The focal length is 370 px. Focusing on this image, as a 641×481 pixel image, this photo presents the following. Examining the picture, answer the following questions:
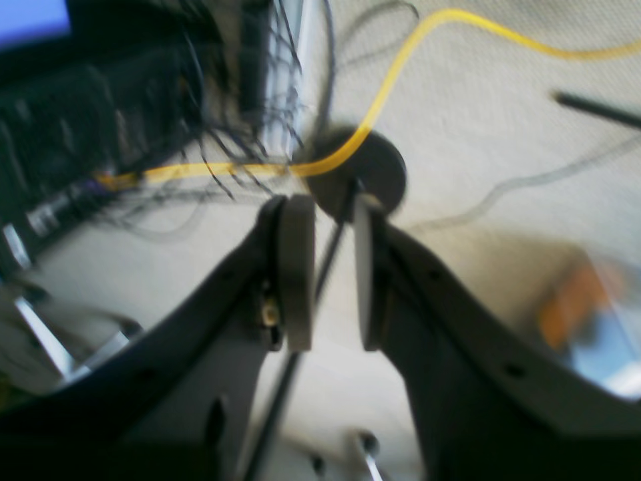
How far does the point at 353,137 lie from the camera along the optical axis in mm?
708

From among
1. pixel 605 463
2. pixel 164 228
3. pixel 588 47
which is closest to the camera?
pixel 605 463

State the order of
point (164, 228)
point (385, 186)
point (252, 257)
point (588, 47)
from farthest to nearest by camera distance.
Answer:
1. point (164, 228)
2. point (385, 186)
3. point (588, 47)
4. point (252, 257)

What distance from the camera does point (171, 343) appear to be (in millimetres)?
65

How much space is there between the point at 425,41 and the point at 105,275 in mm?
1184

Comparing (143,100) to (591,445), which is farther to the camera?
(143,100)

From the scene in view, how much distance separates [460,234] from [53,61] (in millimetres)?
733

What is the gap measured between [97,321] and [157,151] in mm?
1060

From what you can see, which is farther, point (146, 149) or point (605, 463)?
point (146, 149)

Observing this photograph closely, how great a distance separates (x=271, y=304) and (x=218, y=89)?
0.742 meters

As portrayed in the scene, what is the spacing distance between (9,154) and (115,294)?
3.268 ft

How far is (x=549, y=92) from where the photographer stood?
1.918 ft

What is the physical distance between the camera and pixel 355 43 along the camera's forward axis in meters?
0.625

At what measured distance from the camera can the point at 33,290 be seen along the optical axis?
141.9 centimetres

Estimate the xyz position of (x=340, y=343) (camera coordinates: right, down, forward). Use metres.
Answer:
(0.059, 0.302, 1.073)

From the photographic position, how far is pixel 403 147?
0.702 metres

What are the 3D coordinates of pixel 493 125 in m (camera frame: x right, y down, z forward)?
(0.307, -0.204, 0.636)

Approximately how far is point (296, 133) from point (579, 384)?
0.722 meters

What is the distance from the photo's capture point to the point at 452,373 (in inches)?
2.55

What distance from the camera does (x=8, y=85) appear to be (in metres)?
0.391

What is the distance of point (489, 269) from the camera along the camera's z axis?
2.668 ft

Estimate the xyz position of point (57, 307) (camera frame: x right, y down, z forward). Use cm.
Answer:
(-102.5, 26.2, 145.5)

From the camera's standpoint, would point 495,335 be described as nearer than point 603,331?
Yes
